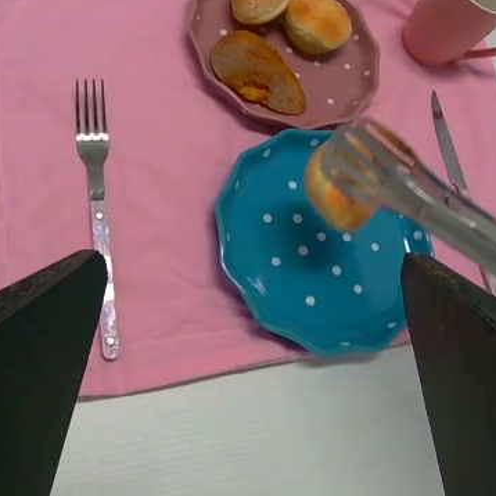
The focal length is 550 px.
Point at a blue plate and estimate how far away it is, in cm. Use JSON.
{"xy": [309, 280], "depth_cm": 44.3}
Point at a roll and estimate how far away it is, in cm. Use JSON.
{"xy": [334, 194], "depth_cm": 37.1}
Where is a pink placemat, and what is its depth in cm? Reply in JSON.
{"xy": [32, 72], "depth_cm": 43.4}
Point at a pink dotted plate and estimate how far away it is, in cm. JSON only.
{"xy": [352, 72], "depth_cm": 54.5}
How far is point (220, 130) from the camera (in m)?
0.47
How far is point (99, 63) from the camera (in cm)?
45.8
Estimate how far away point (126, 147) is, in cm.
43.8
